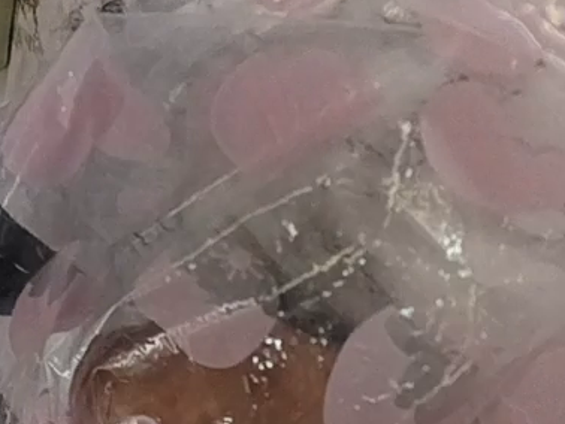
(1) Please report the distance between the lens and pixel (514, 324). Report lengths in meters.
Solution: 0.093 m.
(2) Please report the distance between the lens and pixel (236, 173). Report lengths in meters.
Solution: 0.141 m.
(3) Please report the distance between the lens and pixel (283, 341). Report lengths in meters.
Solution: 0.104 m.
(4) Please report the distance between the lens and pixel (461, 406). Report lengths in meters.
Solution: 0.097 m.
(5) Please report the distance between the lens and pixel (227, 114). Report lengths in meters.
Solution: 0.146 m.
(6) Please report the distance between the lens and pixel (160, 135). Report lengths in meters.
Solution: 0.161 m.
